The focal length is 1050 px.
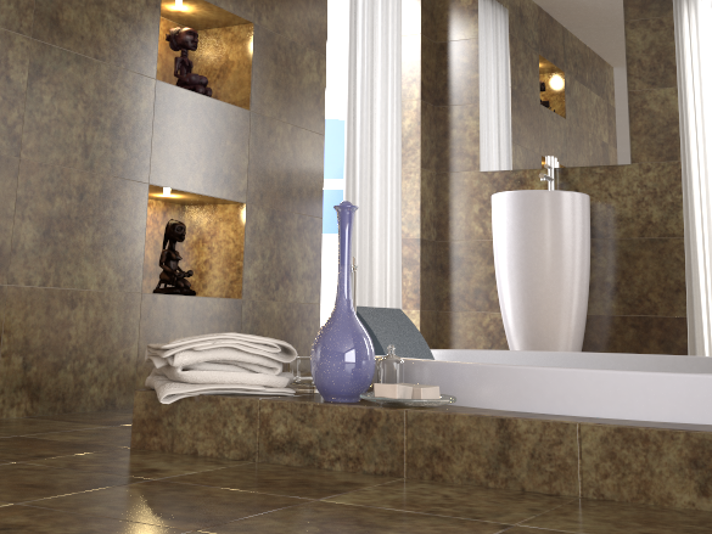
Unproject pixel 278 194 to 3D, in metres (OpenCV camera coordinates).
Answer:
(-0.31, -0.29, 4.22)

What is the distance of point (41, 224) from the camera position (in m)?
3.07

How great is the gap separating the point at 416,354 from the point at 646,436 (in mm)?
1413

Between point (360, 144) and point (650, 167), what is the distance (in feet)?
4.69

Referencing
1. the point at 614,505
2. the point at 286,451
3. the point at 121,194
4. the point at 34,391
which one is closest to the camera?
the point at 614,505

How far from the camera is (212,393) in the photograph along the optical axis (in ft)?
7.72

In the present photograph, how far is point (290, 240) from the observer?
14.1 feet

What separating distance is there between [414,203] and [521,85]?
0.82 meters

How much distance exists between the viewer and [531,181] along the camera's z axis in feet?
17.6

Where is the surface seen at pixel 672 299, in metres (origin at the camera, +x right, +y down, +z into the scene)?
(1.45, 0.13, 5.04)

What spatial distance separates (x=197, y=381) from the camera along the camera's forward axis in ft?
7.66

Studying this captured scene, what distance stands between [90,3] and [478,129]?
274 centimetres

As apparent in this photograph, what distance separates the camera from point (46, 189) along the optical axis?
3080mm

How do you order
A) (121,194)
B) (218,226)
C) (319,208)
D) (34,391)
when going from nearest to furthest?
(34,391) < (121,194) < (218,226) < (319,208)

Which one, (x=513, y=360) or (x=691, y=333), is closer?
(x=513, y=360)

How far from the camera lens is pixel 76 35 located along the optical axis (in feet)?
10.4

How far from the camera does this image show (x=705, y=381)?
2.00m

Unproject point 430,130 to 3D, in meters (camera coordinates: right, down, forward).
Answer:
(0.39, -0.72, 5.56)

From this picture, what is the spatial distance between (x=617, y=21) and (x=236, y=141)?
89.6 inches

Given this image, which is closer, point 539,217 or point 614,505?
point 614,505

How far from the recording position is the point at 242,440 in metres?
2.28

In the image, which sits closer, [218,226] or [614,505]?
[614,505]

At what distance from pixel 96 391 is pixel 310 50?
183 centimetres
